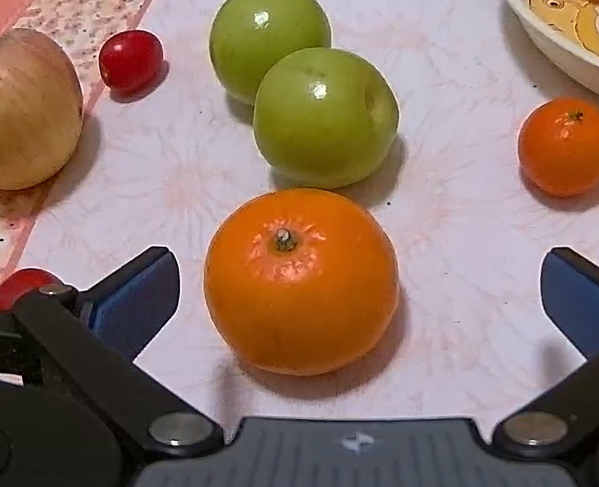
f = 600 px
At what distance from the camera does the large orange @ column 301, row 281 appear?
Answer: Around 163mm.
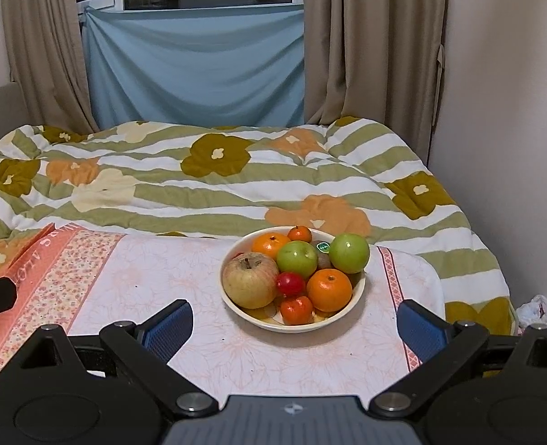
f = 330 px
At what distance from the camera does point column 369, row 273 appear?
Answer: Around 494mm.
